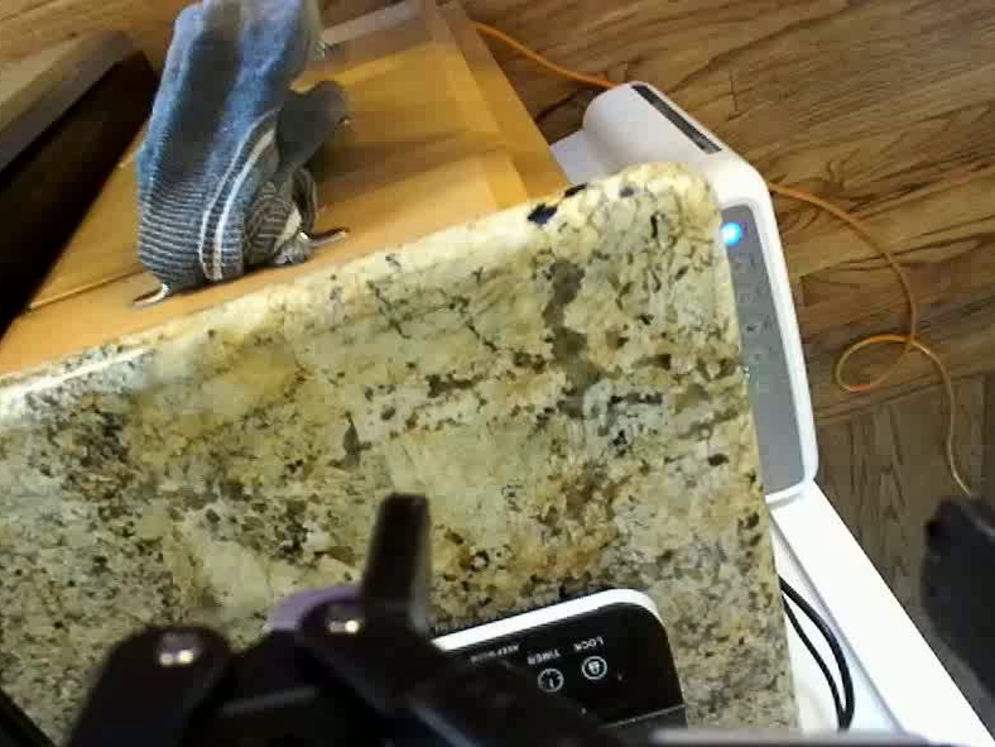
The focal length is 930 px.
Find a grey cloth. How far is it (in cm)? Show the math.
Position in the image: (222, 166)
Edges: (138, 152), (318, 152)
Size in pixels = 318 − 138 = 180 px
Actual size ≈ 11.4 cm
Depth = focal length × actual size / size in pixels = 930 × 11.4 / 180 = 58.9 cm
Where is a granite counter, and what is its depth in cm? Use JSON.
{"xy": [456, 417], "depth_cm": 44.5}
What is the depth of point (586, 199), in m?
0.406
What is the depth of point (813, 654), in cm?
82.3
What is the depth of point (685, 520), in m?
0.504
